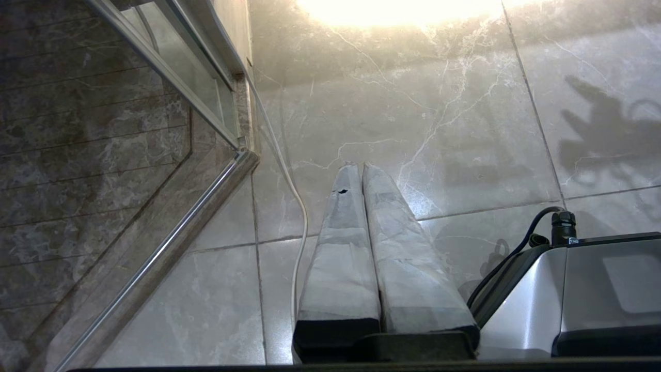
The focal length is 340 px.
Q1. Which sits in front relative to the camera, pixel <603, 256> or pixel <65, 97>?
A1. Pixel <603, 256>

Q2. Depth to pixel <111, 35>, please.
A2. 663mm

Q3. Give me the range from the camera to pixel <235, 346>.
A3. 572mm

Q4. In this picture, how far from the camera is pixel <201, 284>?
A4. 597mm

